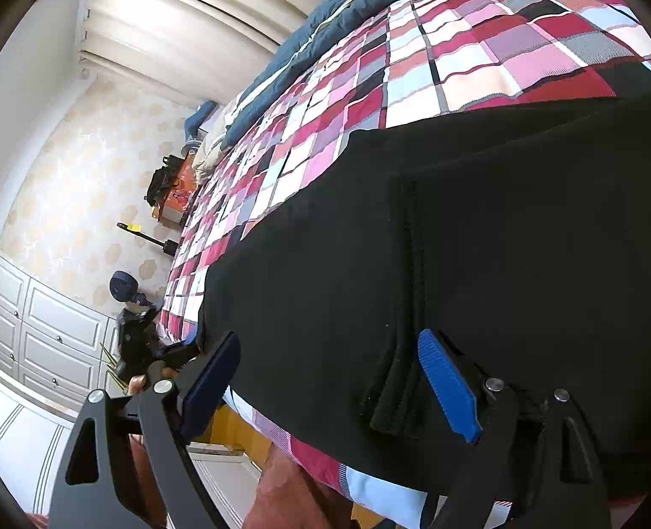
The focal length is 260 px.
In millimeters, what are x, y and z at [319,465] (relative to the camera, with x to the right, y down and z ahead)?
(-5, 147, 150)

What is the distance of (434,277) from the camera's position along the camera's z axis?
5.18 inches

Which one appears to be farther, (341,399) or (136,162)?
(136,162)

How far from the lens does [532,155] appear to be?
9.9 cm

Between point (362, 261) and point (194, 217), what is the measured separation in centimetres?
112.6

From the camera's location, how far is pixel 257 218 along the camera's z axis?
1.284 ft

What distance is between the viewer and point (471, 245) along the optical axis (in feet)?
0.392

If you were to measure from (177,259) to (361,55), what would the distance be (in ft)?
3.386

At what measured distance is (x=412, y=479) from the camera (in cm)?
9.1

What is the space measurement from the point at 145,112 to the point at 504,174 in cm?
278.2

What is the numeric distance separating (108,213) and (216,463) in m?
2.020

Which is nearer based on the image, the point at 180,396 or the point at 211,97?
the point at 180,396

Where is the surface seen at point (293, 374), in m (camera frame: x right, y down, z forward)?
(-0.024, 0.082, 0.181)

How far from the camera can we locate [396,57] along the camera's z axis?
10.89 inches

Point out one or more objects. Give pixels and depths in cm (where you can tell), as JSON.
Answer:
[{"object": "orange box", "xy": [172, 187], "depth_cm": 171.4}, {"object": "blue blanket", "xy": [286, 51], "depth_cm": 76.1}, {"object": "dark fan", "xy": [125, 285], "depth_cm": 152.9}, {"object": "bed stand white cabinets", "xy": [40, 319]}, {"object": "plaid bedspread", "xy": [371, 73], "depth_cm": 30.9}, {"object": "black pants", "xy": [477, 242], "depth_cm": 11.7}]

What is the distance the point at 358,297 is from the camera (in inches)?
6.42

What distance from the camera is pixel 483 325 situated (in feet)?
0.338

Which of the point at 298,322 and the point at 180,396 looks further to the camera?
the point at 298,322
